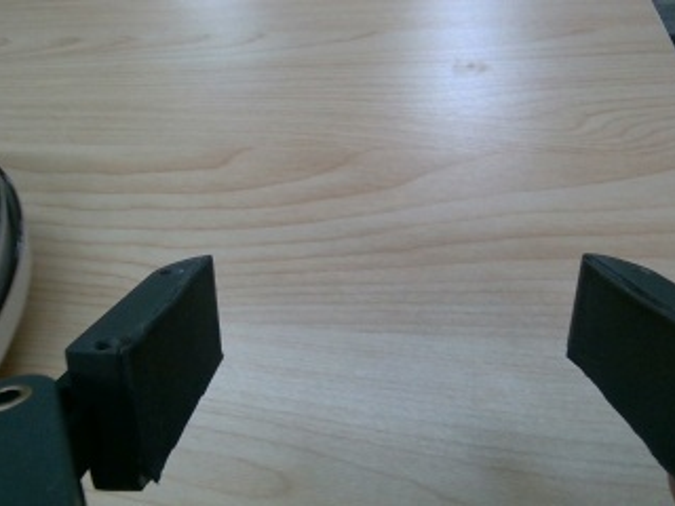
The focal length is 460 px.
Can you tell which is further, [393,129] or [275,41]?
[275,41]

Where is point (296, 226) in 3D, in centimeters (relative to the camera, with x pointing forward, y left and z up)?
(18.1, 1.6, 1.0)

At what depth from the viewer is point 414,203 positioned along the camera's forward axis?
0.592 ft

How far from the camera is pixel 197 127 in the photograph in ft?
0.735

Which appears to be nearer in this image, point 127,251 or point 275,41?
point 127,251

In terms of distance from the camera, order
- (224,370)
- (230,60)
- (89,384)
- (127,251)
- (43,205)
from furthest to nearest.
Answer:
(230,60), (43,205), (127,251), (224,370), (89,384)

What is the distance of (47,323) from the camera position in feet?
0.555

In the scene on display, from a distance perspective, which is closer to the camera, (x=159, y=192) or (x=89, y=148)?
(x=159, y=192)

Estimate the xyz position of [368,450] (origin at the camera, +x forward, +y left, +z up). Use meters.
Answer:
(0.131, -0.009, -0.056)

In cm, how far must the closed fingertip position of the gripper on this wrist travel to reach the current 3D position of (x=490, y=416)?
5.5

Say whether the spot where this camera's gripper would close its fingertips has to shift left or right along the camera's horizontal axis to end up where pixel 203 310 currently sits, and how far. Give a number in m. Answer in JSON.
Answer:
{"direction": "left", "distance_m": 0.040}

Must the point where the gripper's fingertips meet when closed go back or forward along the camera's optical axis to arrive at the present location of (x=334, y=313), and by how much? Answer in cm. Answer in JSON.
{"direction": "forward", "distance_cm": 4.5}

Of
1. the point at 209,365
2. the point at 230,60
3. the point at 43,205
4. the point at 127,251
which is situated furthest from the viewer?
the point at 230,60

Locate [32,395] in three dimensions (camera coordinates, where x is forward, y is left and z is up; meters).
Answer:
(0.064, 0.041, -0.019)

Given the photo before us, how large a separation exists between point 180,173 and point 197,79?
71mm

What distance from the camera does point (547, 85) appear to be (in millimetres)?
212

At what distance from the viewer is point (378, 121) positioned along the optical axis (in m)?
0.211

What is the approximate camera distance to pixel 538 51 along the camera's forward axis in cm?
22.8

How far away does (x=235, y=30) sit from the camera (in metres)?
0.273

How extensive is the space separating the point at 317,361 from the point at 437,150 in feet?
0.344

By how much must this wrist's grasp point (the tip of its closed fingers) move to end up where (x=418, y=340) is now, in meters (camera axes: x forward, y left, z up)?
(0.036, -0.013, -0.022)

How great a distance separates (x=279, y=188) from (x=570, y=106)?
0.136 meters

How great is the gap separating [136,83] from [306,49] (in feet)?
0.310

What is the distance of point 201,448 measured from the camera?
0.137 meters

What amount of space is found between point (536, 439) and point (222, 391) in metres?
0.095

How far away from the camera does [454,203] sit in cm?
17.8

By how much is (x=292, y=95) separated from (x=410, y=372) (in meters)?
0.151
